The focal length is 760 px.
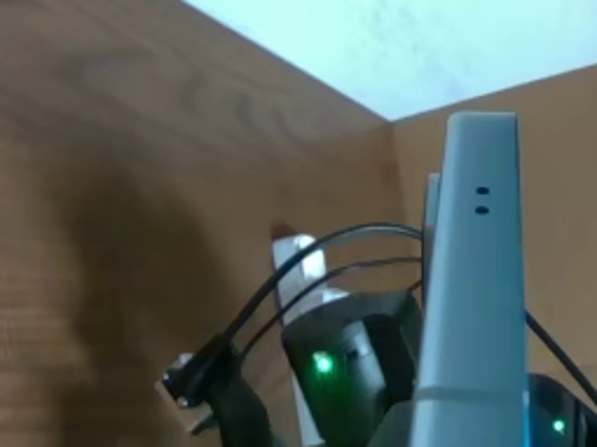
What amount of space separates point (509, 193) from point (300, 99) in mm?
796

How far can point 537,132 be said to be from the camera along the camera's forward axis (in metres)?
1.035

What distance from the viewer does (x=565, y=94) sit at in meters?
1.018

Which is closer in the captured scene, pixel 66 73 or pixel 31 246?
pixel 31 246

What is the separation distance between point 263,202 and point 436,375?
2.226 feet

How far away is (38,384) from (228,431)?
111mm

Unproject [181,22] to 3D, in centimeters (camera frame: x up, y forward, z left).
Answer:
(17.5, 68.4, 9.7)

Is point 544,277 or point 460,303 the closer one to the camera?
point 460,303

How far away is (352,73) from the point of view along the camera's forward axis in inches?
37.03

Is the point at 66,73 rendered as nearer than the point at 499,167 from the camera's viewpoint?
No

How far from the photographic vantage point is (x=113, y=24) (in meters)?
0.598

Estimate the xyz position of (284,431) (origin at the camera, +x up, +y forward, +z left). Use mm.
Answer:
(-181, 693, 8)

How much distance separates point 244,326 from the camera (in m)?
0.670

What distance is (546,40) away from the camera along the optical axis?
35.36 inches

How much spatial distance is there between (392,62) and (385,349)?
601 millimetres

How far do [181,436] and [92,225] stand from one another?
0.162 metres

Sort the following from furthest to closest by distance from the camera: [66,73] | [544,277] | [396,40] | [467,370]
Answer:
[544,277]
[396,40]
[66,73]
[467,370]

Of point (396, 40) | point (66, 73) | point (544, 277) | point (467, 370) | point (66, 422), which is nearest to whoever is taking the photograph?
point (467, 370)

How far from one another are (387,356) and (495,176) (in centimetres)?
27.2

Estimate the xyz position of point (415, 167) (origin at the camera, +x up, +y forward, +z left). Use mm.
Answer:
(84, 1131, -177)

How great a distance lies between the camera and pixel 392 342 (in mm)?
368

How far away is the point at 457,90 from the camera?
3.464ft

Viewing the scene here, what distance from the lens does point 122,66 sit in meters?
0.600
